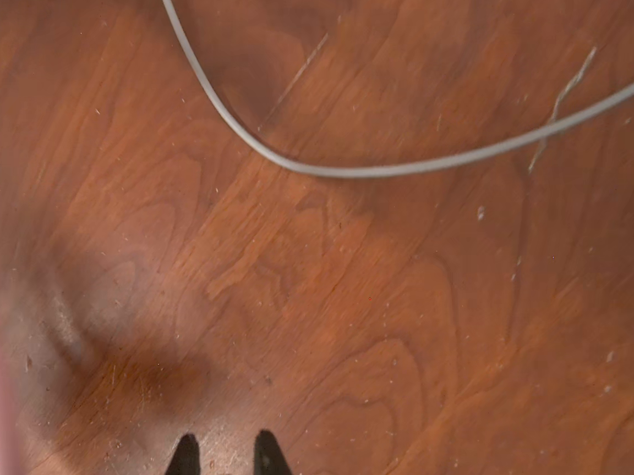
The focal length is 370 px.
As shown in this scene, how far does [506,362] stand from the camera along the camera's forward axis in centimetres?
19.7

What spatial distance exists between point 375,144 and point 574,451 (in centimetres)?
15.8

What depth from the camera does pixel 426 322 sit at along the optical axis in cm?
19.4

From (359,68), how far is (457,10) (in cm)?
4.7

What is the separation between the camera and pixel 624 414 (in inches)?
7.87

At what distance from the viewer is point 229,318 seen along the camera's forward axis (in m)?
0.19

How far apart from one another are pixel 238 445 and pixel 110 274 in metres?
0.11

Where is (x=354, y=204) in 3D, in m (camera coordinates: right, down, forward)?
(0.015, -0.015, 0.189)

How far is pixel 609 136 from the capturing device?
193 millimetres

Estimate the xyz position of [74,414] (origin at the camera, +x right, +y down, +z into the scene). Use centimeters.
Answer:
(-14.0, 9.7, 18.8)

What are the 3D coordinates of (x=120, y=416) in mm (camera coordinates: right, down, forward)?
(-111, 96, 190)

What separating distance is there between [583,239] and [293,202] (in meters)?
0.13

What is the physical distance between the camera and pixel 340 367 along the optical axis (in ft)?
0.64

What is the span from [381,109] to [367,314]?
9.2cm

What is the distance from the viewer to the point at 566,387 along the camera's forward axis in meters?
0.20

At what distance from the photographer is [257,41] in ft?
0.60

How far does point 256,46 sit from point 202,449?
0.20 meters

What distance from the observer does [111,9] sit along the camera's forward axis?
0.18 metres
